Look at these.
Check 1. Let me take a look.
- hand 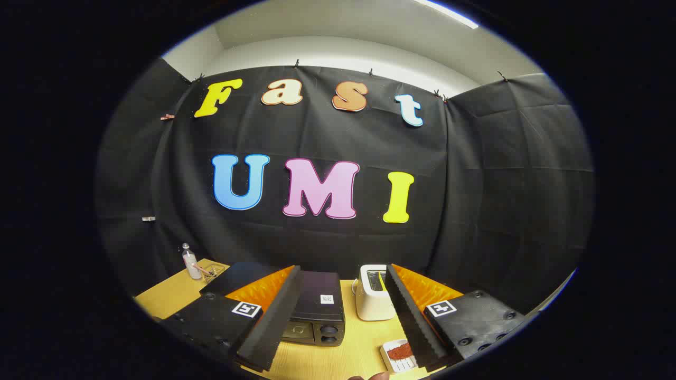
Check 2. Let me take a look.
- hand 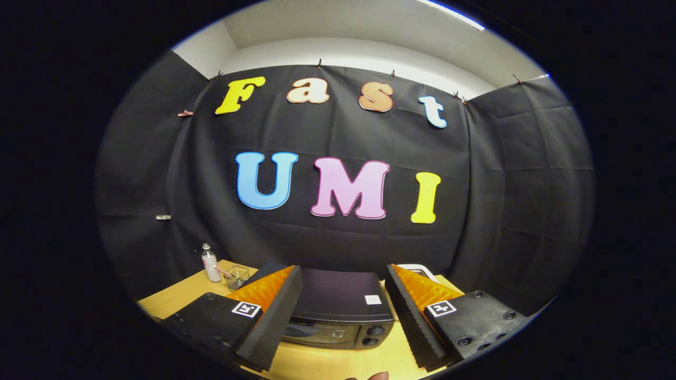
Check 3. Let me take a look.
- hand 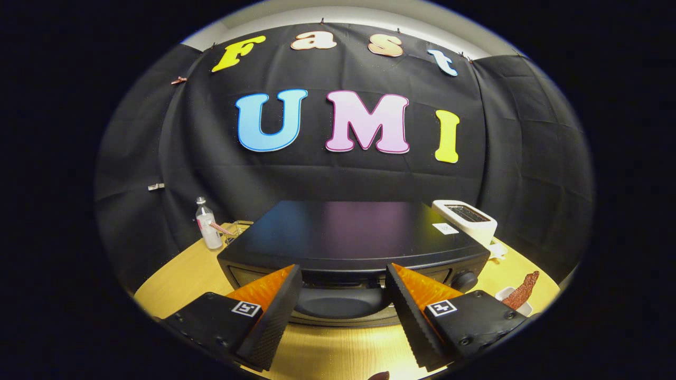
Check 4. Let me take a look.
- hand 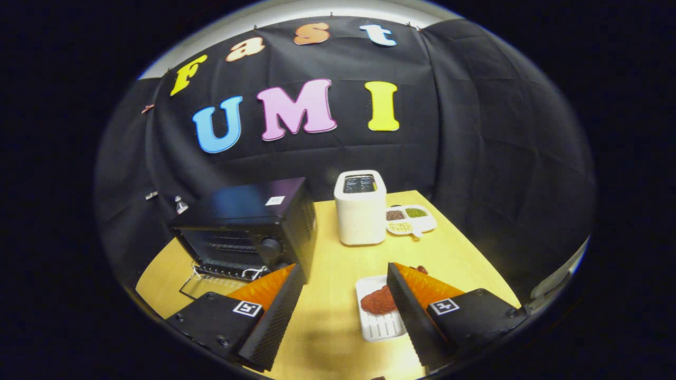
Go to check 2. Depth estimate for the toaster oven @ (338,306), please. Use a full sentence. The distance between the lens and the toaster oven @ (338,306) is 281 millimeters.
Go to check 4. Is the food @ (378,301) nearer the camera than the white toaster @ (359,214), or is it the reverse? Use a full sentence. Looking at the food @ (378,301) and the white toaster @ (359,214), the camera sits closer to the food.
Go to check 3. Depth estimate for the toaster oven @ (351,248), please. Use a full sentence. Relative to the camera, the toaster oven @ (351,248) sits at a depth of 174 millimeters.
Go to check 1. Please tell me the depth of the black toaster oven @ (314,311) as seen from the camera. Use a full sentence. The z-distance from the camera to the black toaster oven @ (314,311) is 277 millimeters.
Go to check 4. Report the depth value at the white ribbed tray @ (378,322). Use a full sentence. Measured from the camera, the white ribbed tray @ (378,322) is 184 millimeters away.
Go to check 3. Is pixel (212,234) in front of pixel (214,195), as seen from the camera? Yes
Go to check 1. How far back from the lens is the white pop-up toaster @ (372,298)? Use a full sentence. The white pop-up toaster @ (372,298) lies at roughly 385 millimeters from the camera.
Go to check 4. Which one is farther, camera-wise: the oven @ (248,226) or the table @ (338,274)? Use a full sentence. Depth comparison of the oven @ (248,226) and the table @ (338,274): the farther is the table.
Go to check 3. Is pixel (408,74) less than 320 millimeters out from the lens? No
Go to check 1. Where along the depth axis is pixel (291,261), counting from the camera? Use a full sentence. Pixel (291,261) lies at roughly 794 millimeters from the camera.
